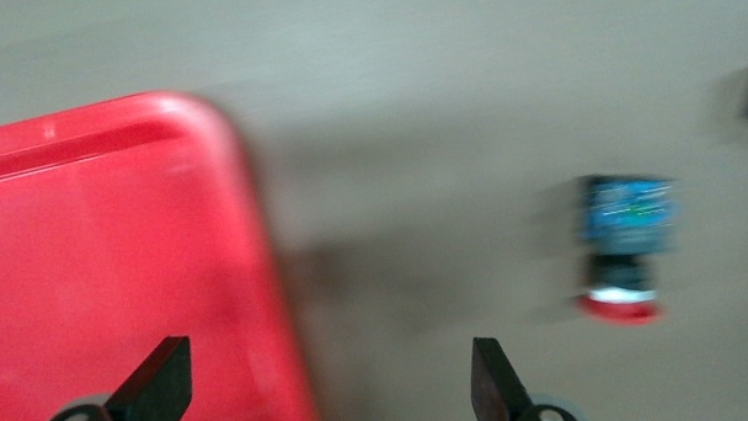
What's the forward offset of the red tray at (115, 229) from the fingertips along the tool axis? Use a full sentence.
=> The remaining forward travel before the fingers are even with the red tray at (115, 229) is 3.8 in.
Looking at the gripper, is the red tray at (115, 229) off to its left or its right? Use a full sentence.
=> Compared with the jaws, the red tray at (115, 229) is off to the left.
